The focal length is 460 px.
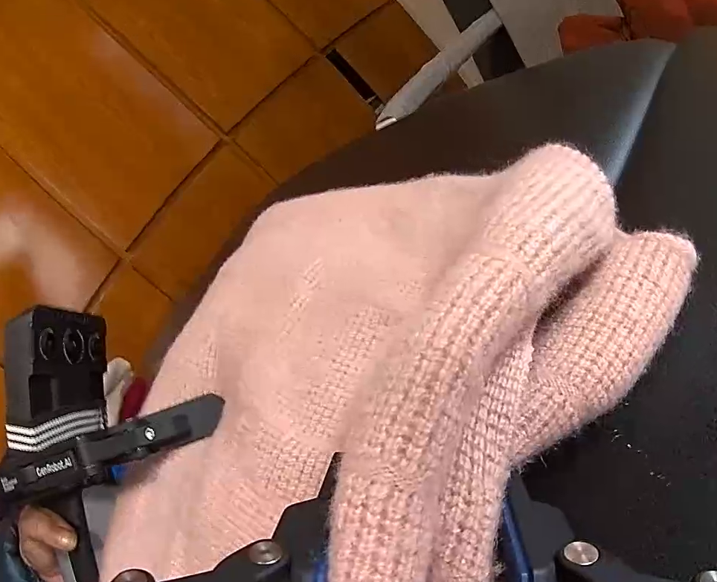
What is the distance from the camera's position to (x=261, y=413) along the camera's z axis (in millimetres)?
163

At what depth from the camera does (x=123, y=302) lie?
0.989 metres

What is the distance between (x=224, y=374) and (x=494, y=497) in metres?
0.141

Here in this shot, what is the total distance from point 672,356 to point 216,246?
108.8 centimetres

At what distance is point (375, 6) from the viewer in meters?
1.301

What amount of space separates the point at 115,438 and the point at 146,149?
1013 mm

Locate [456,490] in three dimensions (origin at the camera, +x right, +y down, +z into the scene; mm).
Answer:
(19, 41, 86)

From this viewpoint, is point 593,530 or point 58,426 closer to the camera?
point 593,530

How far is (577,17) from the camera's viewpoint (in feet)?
2.028

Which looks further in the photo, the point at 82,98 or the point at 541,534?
the point at 82,98

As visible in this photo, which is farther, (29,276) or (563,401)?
(29,276)

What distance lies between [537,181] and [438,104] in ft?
1.520

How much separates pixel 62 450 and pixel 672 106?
377 mm

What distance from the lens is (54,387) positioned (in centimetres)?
21.9

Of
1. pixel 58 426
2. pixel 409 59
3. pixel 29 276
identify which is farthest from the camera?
pixel 409 59

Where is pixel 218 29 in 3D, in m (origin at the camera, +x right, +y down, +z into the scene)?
(-0.398, -0.715, 1.061)

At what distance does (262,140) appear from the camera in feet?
3.777

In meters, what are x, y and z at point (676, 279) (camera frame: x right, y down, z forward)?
(0.086, -0.006, 0.103)

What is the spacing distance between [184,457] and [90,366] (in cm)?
13.0

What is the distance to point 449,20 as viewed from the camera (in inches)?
51.23

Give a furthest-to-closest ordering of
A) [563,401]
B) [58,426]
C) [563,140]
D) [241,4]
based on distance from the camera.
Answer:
[241,4]
[563,140]
[58,426]
[563,401]

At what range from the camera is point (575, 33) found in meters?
0.609

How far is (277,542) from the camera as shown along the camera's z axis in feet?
0.254
